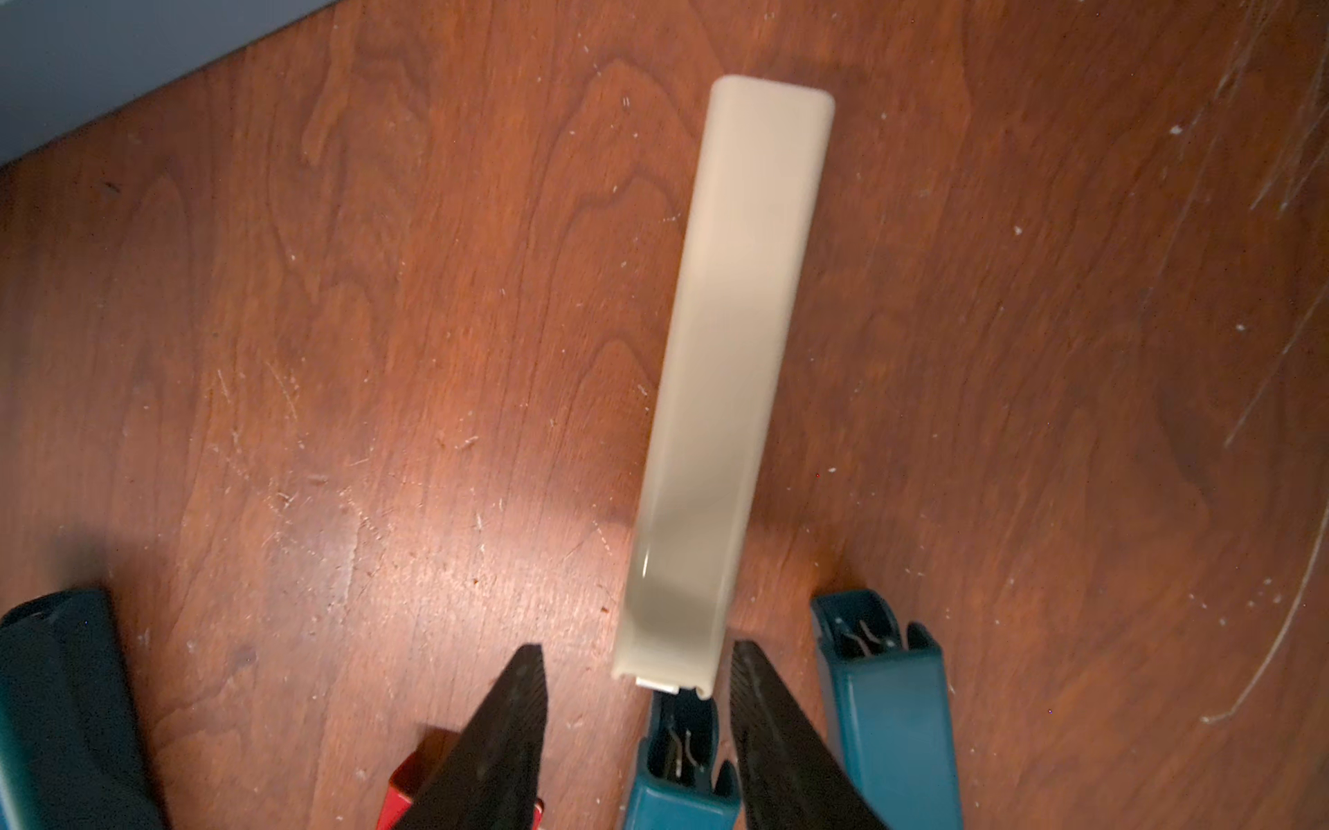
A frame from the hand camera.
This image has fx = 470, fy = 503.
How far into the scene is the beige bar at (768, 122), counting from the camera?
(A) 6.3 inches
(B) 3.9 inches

B

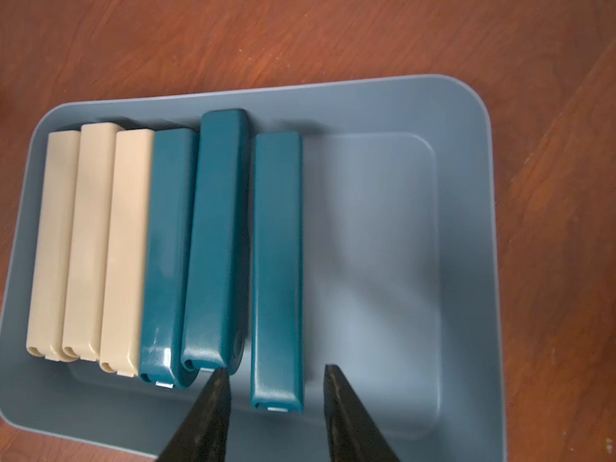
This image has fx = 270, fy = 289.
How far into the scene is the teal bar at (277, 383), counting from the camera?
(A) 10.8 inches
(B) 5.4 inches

B

